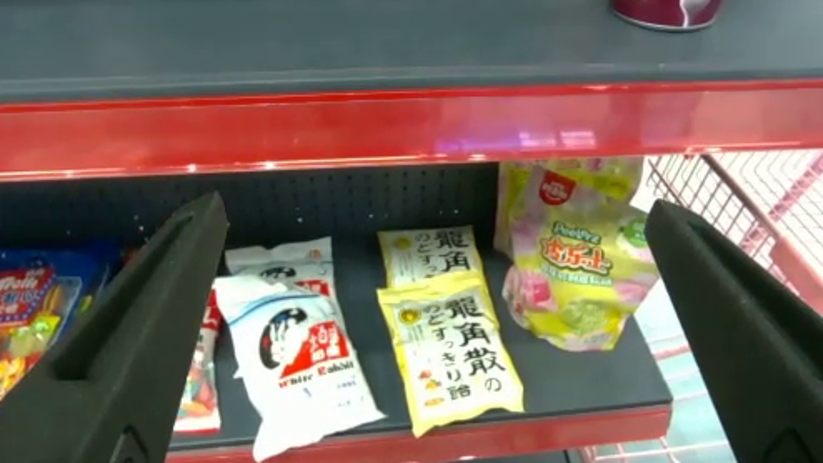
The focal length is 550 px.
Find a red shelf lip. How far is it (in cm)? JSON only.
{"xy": [245, 132], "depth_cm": 28.4}
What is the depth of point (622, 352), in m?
0.633
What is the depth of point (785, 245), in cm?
47.3
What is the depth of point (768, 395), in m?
0.086
